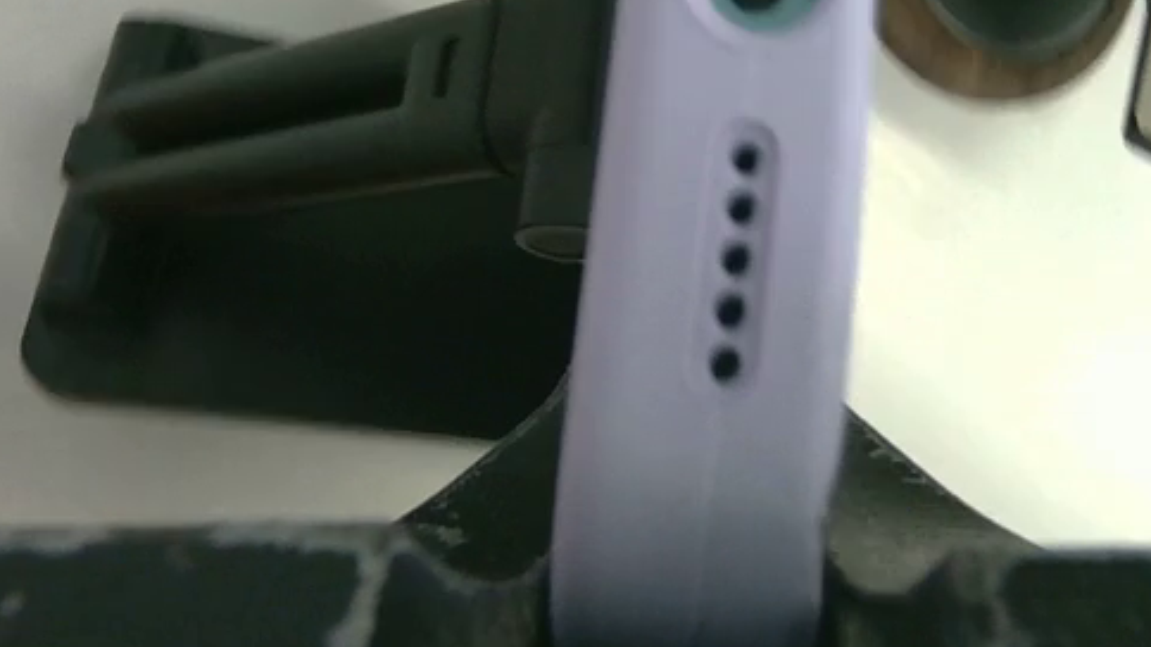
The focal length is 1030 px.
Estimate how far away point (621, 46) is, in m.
0.066
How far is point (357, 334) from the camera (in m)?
0.193
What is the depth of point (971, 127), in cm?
26.4
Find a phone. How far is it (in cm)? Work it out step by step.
Position in the image: (728, 184)
Endpoints: (600, 146), (862, 176)
Apparent span = √((862 - 600)² + (176 - 146)²) = 264 px
Physical span ≈ 1.7 cm
Depth = focal length × physical span / apparent span = 1030 × 1.7 / 264 = 6.6 cm
